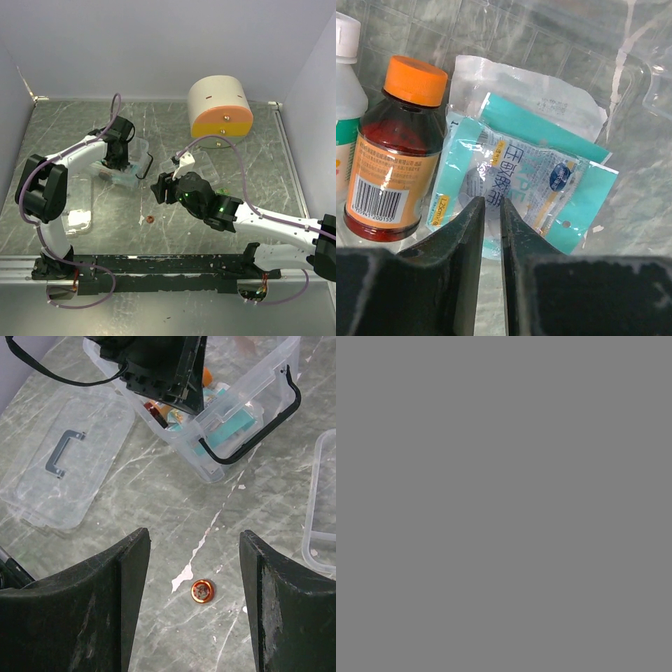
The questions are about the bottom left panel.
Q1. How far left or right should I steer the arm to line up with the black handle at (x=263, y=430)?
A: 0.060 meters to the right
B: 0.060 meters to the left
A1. A

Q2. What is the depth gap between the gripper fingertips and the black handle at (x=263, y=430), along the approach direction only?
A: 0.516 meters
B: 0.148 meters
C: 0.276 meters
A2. B

